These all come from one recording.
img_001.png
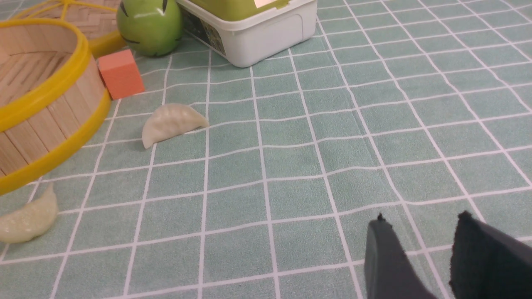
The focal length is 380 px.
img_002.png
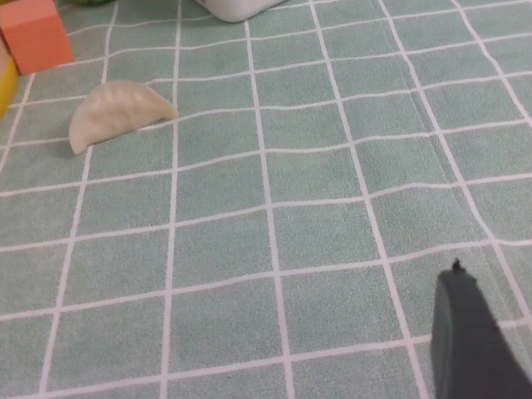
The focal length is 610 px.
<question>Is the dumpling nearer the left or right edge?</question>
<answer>Left.</answer>
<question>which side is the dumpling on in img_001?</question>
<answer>Left.</answer>
